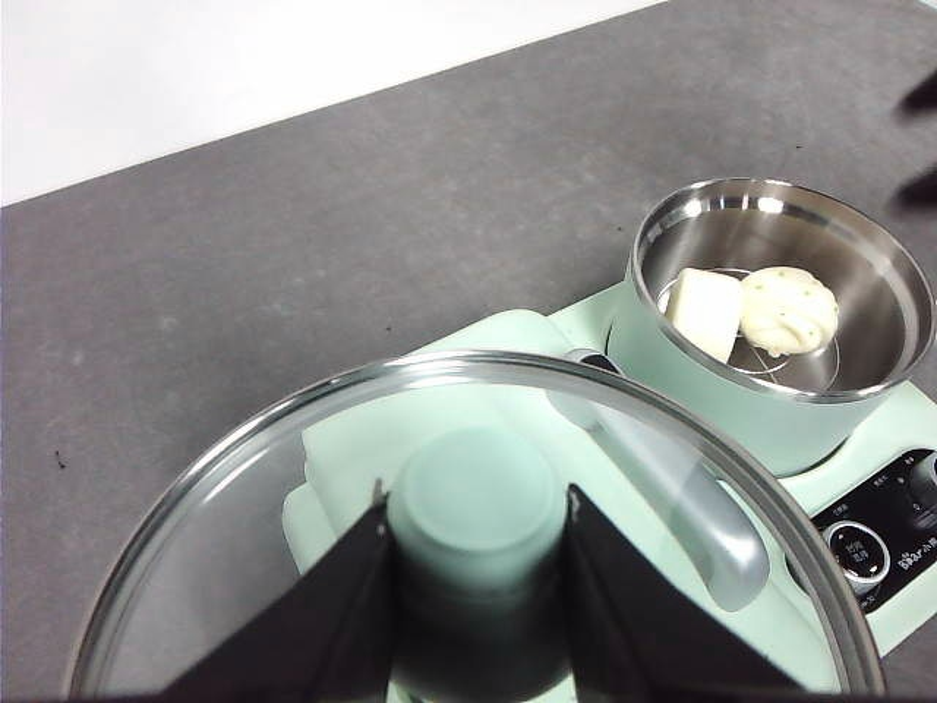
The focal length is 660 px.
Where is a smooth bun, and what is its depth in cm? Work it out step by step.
Position in the image: (704, 312)
Endpoints: (668, 302), (738, 322)
Size in the image = √((738 - 668)² + (322 - 302)²) = 73 px
Physical size ≈ 3.9 cm
Distance = focal length · physical size / size in the image = 660 · 3.9 / 73 = 35.3 cm
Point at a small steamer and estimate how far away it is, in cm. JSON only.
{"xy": [776, 315], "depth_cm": 37.6}
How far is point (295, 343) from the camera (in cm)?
49.6
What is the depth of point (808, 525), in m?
0.158
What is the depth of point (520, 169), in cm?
62.4
